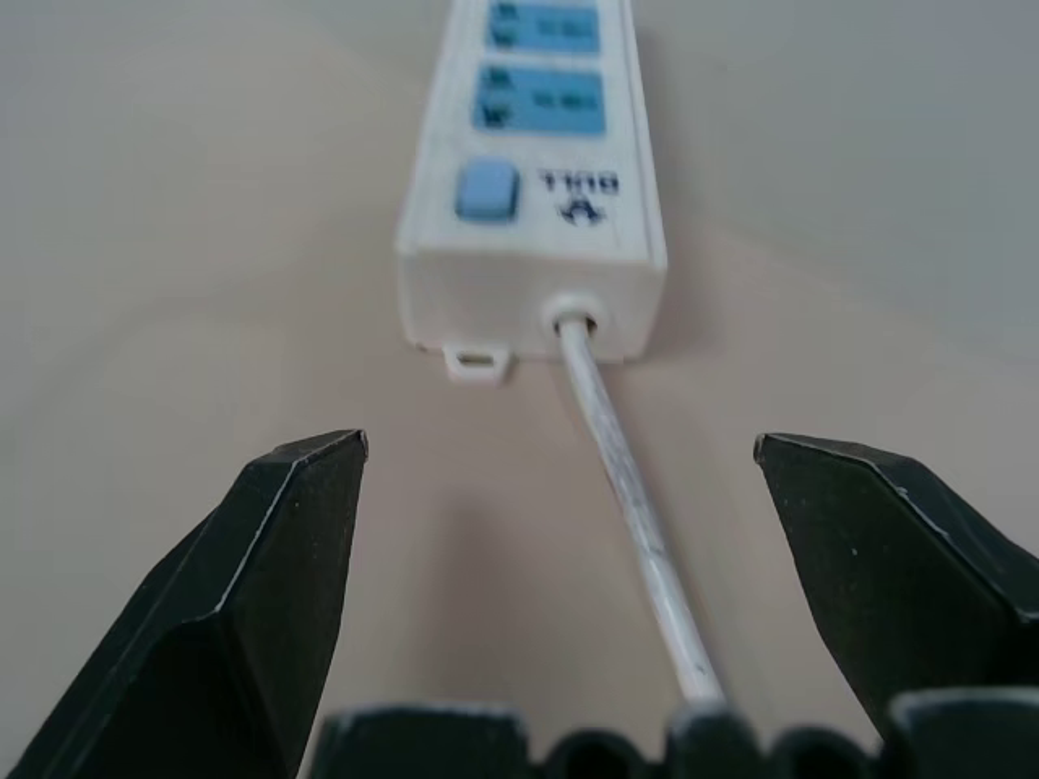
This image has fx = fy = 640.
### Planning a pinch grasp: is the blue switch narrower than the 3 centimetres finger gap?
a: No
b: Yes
b

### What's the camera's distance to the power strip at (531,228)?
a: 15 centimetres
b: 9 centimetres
a

